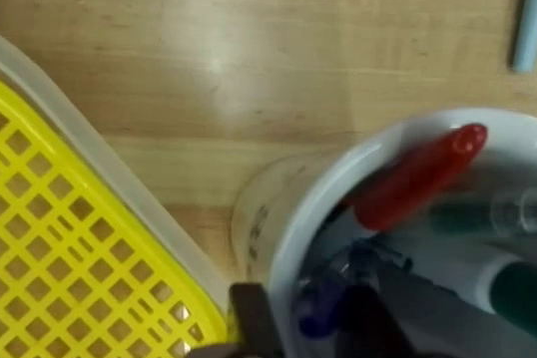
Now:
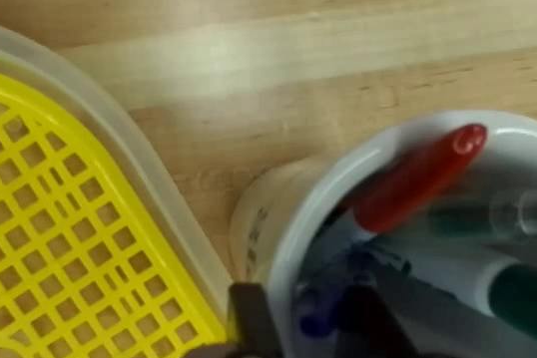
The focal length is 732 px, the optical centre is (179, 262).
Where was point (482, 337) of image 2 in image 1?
moved
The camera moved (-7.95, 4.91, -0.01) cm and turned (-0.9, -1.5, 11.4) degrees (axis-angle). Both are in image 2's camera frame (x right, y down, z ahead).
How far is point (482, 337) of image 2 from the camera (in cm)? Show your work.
Match in image 1: it moved, so can't triangulate
Depth ≈ 17.7 cm
